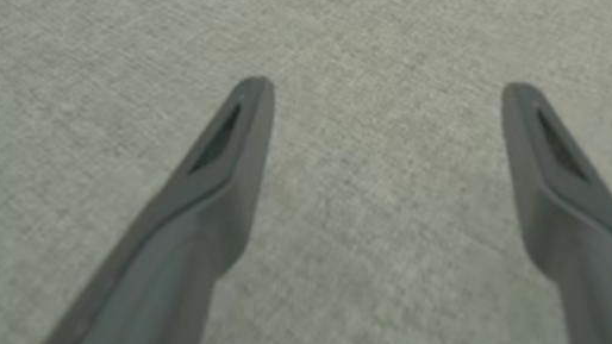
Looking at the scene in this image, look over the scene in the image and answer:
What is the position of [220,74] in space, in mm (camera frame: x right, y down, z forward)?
(-22, -25, 152)

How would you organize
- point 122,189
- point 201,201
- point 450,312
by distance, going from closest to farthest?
point 201,201 → point 450,312 → point 122,189

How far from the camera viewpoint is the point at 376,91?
143 millimetres

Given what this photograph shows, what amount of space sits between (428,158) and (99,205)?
0.07m

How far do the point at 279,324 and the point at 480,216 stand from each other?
0.04 metres

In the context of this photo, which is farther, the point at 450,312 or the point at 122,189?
the point at 122,189

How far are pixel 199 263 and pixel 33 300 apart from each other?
5.2cm

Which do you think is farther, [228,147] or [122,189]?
[122,189]

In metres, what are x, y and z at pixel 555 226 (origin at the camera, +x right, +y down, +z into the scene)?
(0.034, 0.008, 0.079)

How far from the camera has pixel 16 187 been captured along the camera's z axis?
0.13 metres

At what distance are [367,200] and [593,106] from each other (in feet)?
0.20

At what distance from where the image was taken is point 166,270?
0.250 feet

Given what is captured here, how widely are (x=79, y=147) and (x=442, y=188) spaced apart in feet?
0.27

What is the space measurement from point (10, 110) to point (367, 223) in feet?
0.30

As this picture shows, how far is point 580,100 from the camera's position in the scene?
0.14 meters

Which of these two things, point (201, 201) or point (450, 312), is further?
point (450, 312)

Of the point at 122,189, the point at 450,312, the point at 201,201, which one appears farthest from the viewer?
the point at 122,189

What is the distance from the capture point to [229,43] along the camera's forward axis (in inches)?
6.28

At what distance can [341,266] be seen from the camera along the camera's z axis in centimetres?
11.3

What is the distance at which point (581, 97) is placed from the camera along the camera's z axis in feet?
0.45

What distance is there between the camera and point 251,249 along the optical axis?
11.8 centimetres

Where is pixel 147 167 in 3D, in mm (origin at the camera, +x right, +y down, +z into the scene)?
(-34, -2, 134)

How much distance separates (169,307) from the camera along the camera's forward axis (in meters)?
0.07
